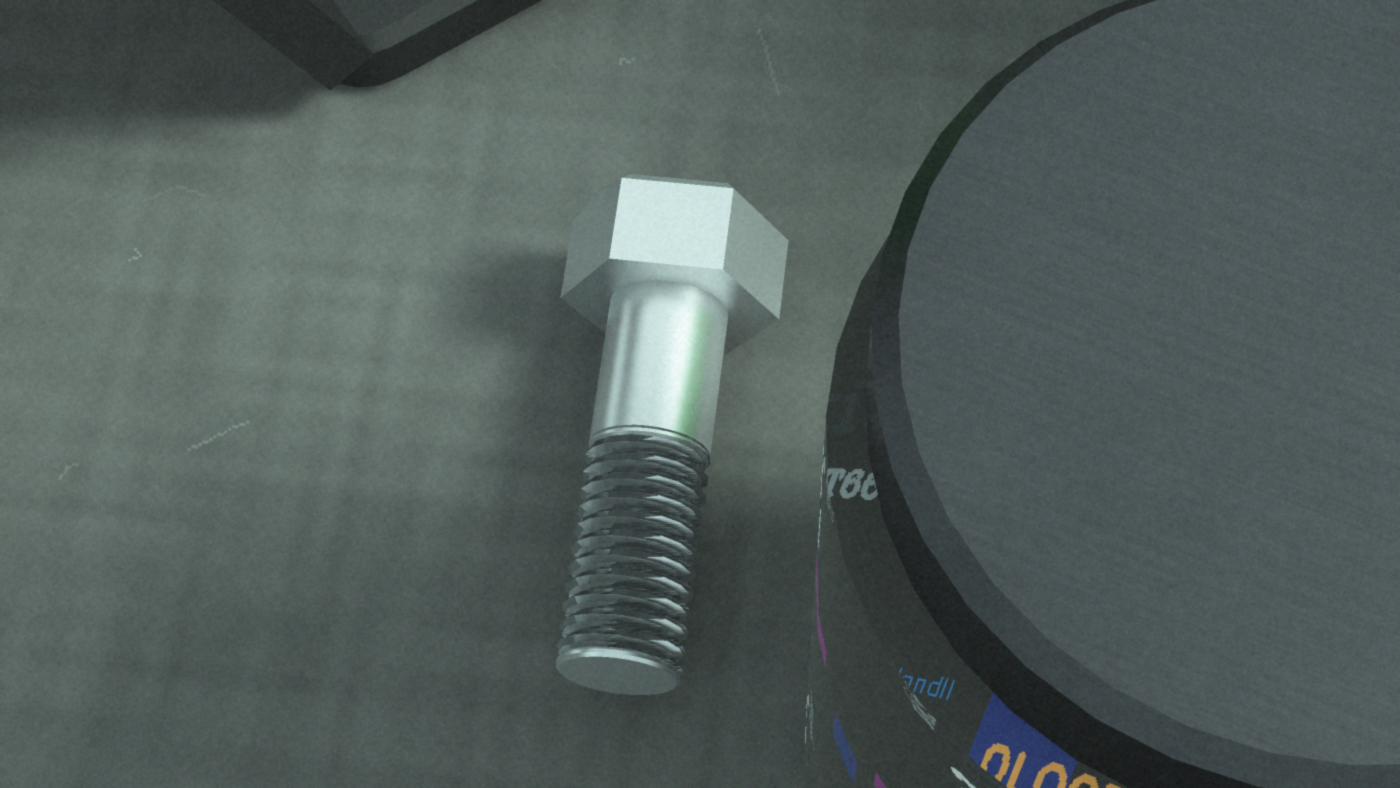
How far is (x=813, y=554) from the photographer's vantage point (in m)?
0.299

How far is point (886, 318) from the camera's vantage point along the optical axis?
17.7 centimetres

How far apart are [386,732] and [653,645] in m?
0.039

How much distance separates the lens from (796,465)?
0.998ft

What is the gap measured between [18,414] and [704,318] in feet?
0.311

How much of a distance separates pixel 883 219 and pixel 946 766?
0.140 meters

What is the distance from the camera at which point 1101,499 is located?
0.170m

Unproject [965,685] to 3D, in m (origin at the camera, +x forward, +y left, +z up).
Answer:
(0.182, -0.021, -0.023)

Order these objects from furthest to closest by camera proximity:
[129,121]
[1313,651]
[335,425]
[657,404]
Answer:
[129,121] > [335,425] > [657,404] > [1313,651]

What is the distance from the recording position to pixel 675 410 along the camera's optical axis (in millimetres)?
286

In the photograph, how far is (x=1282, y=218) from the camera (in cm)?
17.9

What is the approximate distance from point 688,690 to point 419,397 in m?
0.055

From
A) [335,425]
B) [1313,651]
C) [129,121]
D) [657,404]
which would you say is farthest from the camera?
[129,121]

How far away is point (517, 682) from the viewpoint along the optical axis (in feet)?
0.960

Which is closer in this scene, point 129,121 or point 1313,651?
point 1313,651

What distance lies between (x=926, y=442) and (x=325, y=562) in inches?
5.71

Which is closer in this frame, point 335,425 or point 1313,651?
point 1313,651

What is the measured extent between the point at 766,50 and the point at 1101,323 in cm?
16.3

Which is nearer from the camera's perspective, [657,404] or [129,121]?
[657,404]

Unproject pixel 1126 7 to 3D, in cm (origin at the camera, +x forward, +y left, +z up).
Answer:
(18.8, -3.5, 3.2)

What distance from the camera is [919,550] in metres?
0.174

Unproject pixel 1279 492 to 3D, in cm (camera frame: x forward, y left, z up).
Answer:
(17.0, -4.3, -0.7)

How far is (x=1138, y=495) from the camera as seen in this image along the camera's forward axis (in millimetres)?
170
